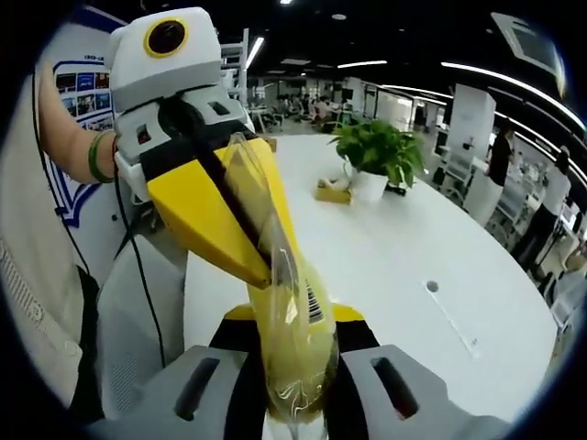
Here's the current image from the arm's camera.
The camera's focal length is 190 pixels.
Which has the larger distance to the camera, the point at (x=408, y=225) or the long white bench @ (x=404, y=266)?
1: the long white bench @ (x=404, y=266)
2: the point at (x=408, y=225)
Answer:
2
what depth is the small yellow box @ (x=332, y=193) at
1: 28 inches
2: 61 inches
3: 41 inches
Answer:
1
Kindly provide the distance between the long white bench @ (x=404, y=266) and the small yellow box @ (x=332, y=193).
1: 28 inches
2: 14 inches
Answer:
2
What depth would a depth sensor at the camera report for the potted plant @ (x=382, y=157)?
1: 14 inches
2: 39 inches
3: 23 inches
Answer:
3
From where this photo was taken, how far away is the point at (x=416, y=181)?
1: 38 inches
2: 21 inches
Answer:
1
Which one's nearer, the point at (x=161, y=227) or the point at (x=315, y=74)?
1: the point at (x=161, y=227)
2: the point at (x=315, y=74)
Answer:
1
